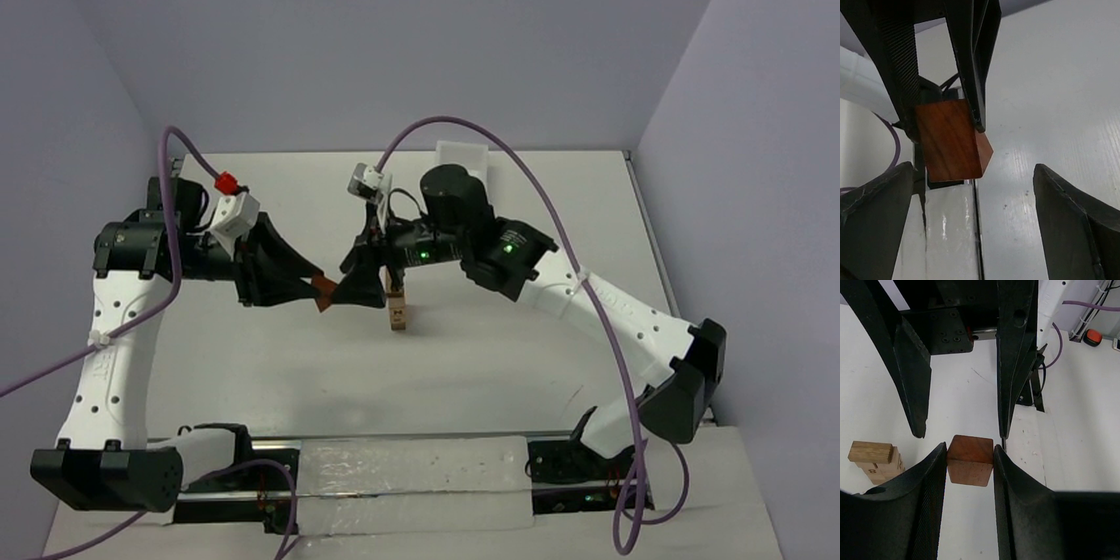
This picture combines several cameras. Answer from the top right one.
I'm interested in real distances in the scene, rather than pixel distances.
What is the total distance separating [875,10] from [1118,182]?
405 mm

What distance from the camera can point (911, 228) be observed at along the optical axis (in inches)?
20.74

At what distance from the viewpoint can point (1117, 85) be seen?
47.7 centimetres

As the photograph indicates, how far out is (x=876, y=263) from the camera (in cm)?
10.3

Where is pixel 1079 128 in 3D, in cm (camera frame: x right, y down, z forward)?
(16.4, -1.8, 47.4)

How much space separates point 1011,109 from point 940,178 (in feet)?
1.31

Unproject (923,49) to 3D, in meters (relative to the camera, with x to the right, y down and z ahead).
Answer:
(-0.133, -0.214, 0.683)

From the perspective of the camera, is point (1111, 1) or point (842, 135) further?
point (842, 135)

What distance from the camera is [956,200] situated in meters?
0.51

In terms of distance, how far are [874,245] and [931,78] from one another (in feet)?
1.86

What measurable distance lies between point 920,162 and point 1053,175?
18.84 inches

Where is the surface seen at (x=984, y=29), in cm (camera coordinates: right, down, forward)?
(0.2, -6.3, 16.2)

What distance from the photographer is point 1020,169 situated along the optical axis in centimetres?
48.8

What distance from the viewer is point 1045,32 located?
574 mm

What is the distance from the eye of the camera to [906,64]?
154 millimetres

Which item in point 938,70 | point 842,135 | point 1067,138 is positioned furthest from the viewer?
point 842,135

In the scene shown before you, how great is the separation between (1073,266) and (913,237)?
48.2 cm

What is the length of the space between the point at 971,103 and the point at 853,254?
0.08 m

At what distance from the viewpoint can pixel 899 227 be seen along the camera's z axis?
129mm

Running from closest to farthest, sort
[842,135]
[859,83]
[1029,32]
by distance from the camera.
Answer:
[859,83], [1029,32], [842,135]

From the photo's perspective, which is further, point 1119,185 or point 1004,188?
point 1004,188

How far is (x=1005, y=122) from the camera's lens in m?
0.53

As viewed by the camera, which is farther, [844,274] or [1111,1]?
[1111,1]
